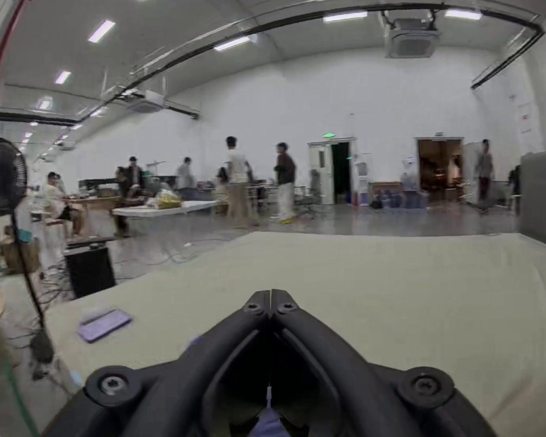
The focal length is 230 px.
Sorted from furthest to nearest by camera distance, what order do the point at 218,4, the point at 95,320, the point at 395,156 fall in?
the point at 395,156 → the point at 218,4 → the point at 95,320

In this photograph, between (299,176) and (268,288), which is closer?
(268,288)

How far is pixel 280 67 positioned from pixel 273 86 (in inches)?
38.66

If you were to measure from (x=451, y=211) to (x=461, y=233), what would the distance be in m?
2.109

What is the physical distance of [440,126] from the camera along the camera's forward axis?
5293 mm

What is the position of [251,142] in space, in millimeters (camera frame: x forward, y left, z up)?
(7761, 782, 2735)

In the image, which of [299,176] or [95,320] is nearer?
[95,320]

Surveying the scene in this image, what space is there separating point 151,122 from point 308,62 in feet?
26.428

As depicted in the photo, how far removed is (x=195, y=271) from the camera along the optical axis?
3.116 feet

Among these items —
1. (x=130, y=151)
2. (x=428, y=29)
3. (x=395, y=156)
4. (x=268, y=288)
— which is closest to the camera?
(x=268, y=288)

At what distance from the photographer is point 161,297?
27.40 inches

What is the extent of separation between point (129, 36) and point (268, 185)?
5858 millimetres

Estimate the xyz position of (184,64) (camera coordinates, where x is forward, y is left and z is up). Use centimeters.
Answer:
(639.6, 316.7, 543.5)

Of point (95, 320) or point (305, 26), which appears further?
point (305, 26)

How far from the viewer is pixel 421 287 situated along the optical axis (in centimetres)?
66.2

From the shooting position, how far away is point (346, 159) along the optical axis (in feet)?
22.333

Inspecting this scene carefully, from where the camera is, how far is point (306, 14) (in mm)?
2744

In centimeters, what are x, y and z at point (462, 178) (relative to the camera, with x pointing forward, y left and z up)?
(546.5, -603.7, 106.6)

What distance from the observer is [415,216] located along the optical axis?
4560 millimetres

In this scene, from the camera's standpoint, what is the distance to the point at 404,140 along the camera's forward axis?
5840 mm

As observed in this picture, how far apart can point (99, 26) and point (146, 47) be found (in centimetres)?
174.4

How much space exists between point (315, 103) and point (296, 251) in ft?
22.464

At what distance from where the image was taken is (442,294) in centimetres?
58.3
